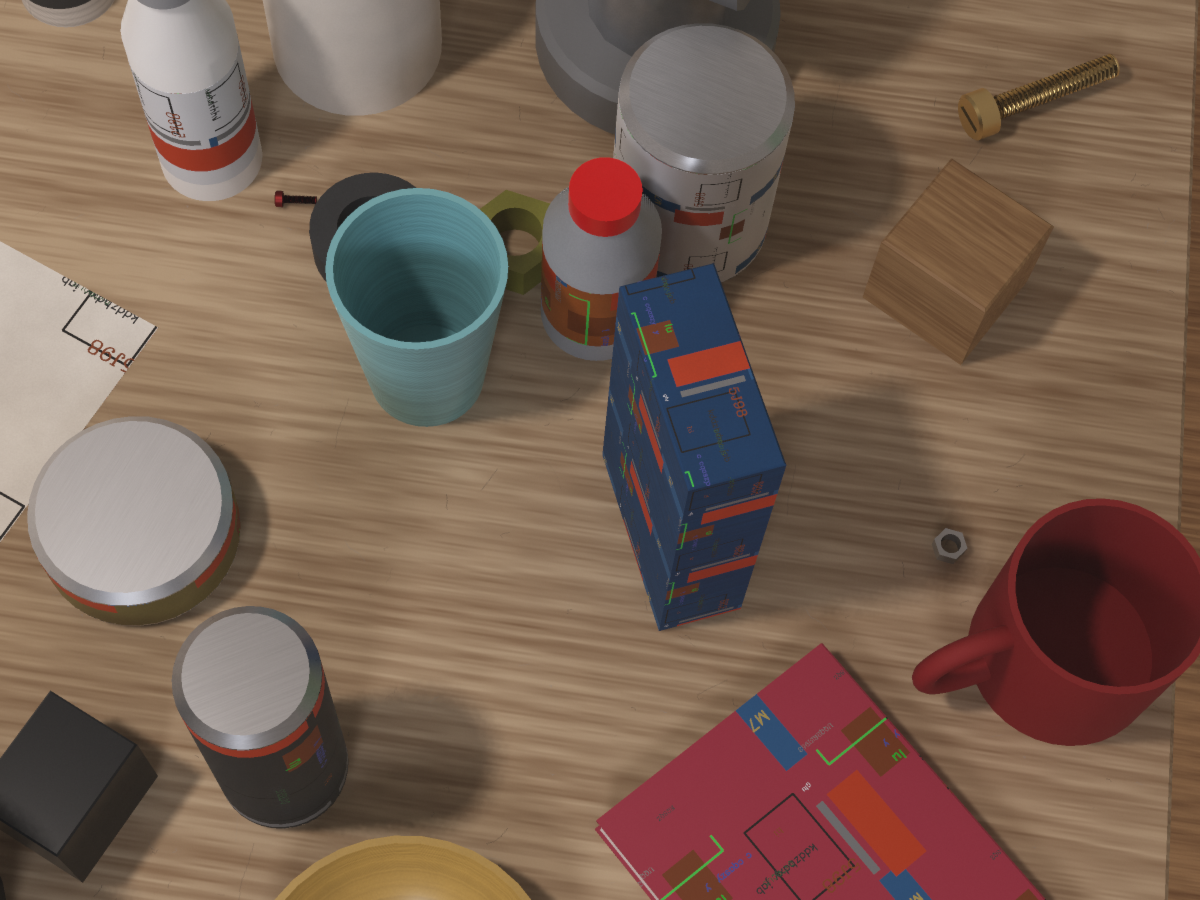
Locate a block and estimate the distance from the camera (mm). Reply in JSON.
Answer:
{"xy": [70, 785], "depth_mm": 786}

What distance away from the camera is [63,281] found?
928mm

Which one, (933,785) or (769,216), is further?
(769,216)

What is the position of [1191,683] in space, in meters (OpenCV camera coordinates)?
(0.452, 0.179, 1.560)

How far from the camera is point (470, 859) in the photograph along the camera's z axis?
31.61 inches

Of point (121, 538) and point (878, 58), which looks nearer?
point (121, 538)

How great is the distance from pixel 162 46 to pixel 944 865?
0.46m

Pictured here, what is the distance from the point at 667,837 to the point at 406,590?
0.16 m

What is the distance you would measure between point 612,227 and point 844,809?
25.5 cm

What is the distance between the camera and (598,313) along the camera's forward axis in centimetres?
87.9

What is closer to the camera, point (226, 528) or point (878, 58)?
point (226, 528)

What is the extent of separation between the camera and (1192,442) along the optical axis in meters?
1.64

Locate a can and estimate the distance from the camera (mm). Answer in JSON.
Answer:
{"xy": [706, 141], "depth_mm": 842}

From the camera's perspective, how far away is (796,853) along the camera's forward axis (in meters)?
0.82

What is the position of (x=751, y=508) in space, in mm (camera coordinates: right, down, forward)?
(57, 22, 762)

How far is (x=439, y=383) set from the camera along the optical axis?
33.59 inches

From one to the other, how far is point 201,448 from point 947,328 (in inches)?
13.05

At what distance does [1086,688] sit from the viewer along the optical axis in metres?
0.79

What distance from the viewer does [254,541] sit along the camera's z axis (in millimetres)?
883
